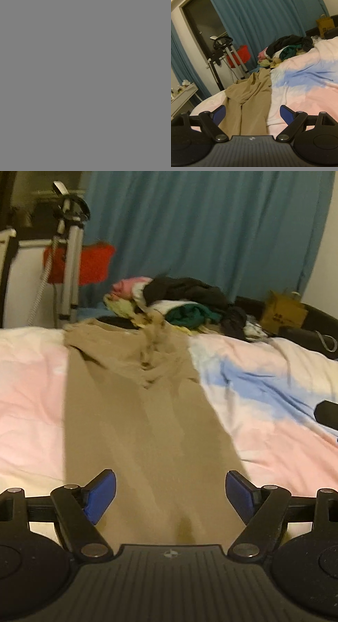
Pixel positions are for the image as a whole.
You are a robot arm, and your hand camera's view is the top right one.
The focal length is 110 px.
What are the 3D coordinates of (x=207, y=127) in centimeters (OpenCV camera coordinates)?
(-3.3, 3.1, 6.5)

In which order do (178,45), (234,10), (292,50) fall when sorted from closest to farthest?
1. (292,50)
2. (234,10)
3. (178,45)

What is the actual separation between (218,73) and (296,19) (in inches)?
61.79

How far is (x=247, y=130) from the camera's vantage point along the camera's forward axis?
27.9 cm

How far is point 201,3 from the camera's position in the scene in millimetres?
1419

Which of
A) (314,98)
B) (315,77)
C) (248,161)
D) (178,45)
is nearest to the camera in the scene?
(248,161)

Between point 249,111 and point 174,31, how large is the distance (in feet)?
7.438

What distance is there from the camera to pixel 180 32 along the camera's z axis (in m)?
1.568

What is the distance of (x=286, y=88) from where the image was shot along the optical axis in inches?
15.26

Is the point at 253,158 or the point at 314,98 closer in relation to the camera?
the point at 253,158

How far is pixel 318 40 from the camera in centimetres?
100.9

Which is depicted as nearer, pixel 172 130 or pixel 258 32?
pixel 172 130

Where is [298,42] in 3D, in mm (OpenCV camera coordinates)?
(488, -455, 1033)

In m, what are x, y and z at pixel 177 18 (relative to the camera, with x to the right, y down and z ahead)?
(-1.585, -1.342, 1.426)

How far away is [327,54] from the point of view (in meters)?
0.408

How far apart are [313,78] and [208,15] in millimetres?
2044

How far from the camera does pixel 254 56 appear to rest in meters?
1.558

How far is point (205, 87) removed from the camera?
2010 mm

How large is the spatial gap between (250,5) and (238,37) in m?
0.536

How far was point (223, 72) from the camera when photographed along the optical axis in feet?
5.997

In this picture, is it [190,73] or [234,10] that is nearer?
[234,10]

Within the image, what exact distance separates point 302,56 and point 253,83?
0.300 meters

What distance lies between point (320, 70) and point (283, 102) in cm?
20.6
